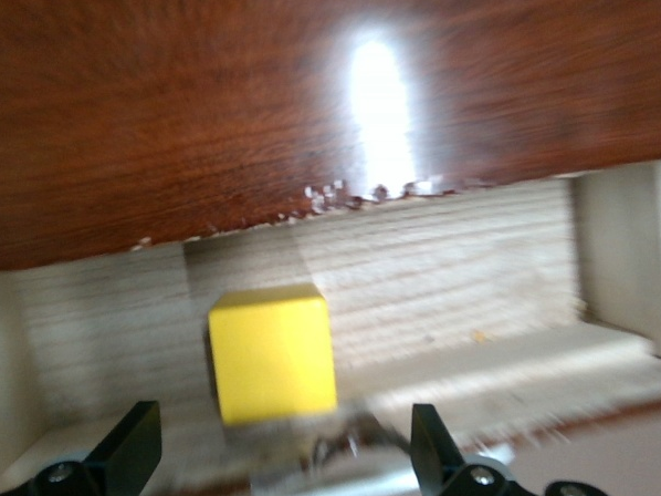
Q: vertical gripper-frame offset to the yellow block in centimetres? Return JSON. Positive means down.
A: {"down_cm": -2.7}
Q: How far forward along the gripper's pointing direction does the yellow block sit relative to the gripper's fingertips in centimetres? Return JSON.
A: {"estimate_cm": 1.8}
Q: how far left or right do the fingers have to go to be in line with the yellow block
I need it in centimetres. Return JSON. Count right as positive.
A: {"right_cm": -0.9}
